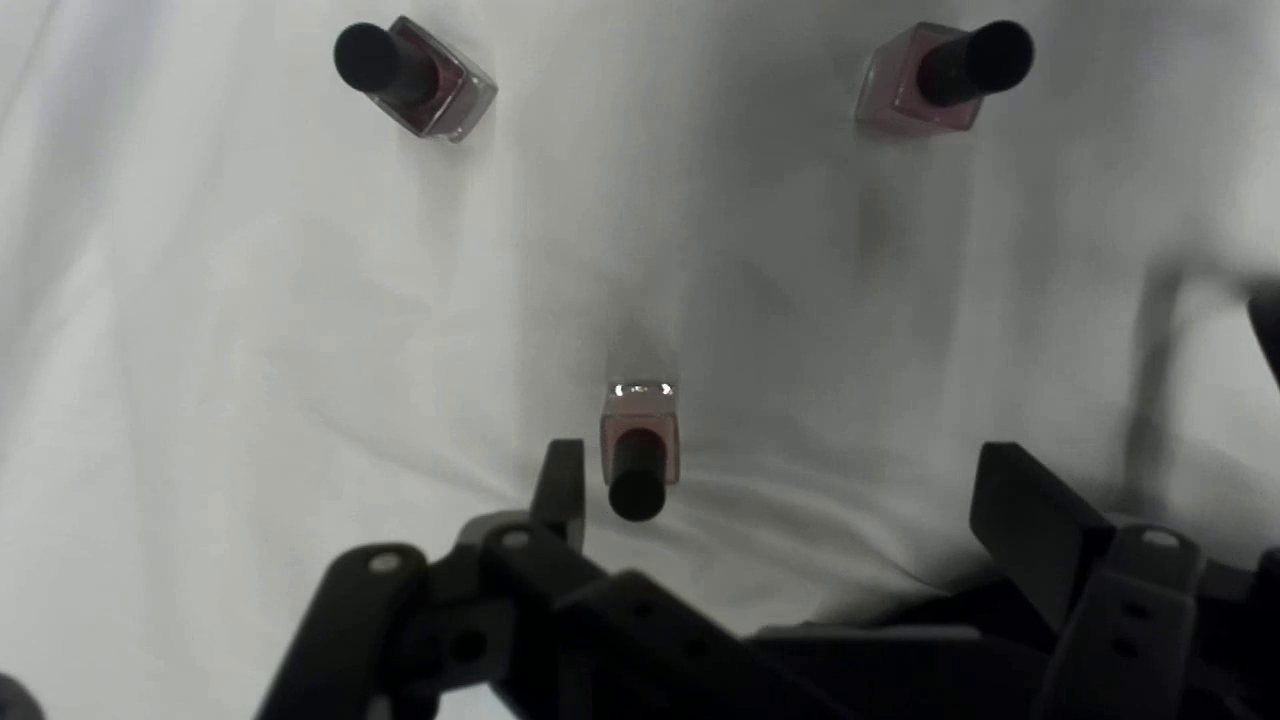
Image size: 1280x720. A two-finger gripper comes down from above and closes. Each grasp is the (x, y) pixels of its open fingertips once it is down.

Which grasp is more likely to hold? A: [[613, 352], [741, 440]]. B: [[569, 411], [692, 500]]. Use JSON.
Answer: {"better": "B", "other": "slips"}

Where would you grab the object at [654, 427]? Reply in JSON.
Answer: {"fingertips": [[570, 449], [712, 450]]}

